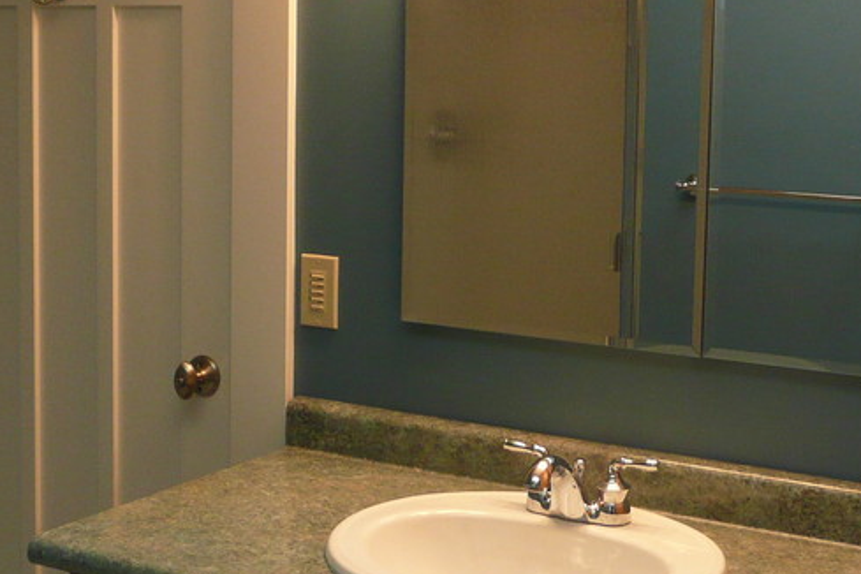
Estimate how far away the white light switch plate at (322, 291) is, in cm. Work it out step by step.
Opposite edges: (319, 253), (317, 328)
Real size ≈ 12.0 cm
Size in the image = √((319 - 317)² + (328 - 253)²) = 75 px
Focal length ≈ 1380 px
Distance = focal length · real size / size in the image = 1380 · 12.0 / 75 = 220.8 cm
